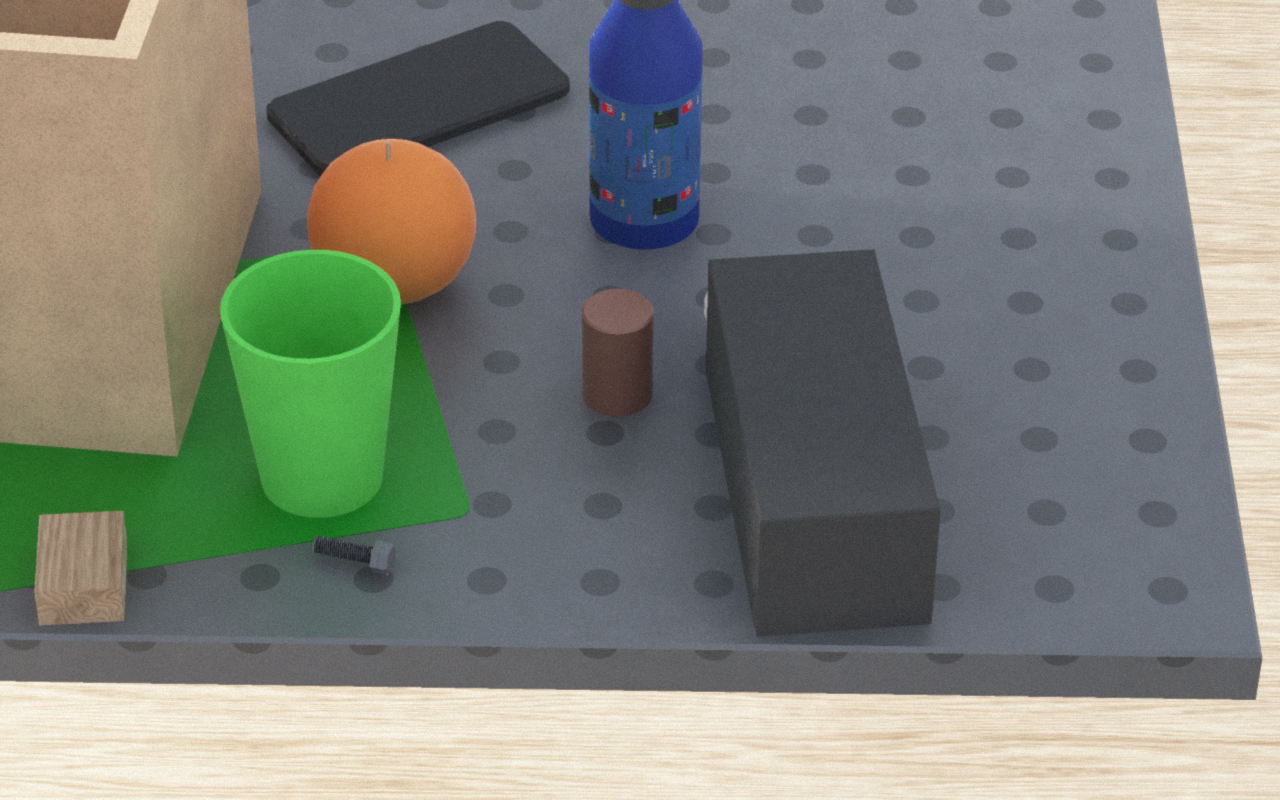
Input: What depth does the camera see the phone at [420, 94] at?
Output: Around 1.87 m.
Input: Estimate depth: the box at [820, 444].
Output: Around 1.58 m.
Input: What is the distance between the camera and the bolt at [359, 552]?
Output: Around 1.61 m.
